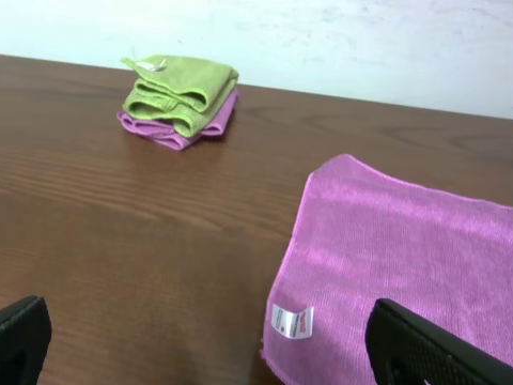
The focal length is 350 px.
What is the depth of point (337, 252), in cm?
31.6
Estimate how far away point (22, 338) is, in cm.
8.3
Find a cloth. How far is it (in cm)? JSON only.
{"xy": [415, 245], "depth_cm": 32.8}
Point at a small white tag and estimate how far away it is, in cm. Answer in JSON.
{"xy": [292, 324], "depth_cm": 25.9}
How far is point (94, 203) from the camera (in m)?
0.352
